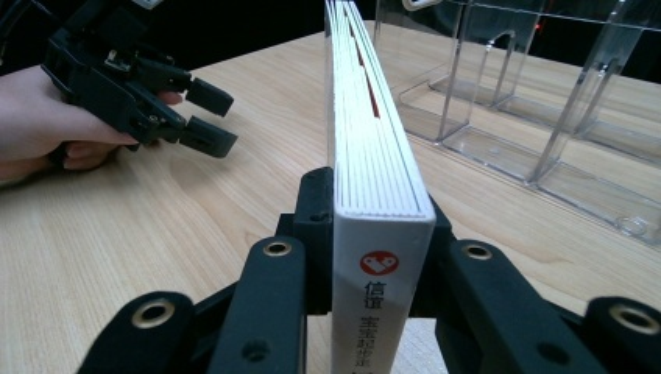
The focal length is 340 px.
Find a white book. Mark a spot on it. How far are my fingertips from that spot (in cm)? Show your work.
Where the fingertips would meet: at (356, 206), depth ≈ 11.2 cm
White book: at (378, 179), depth ≈ 7.2 cm
Ahead = object depth − fingertip depth = 7.2 − 11.2 = -4.0 cm
Right of the fingertips ≈ 0.1 cm
Down from the fingertips ≈ -0.8 cm
Total distance = √(ahead² + right² + down²) = √((-4.0)² + 0.1² + (-0.8)²) = 4.1 cm
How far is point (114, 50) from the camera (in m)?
0.232
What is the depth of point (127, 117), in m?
0.229
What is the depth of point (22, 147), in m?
0.230
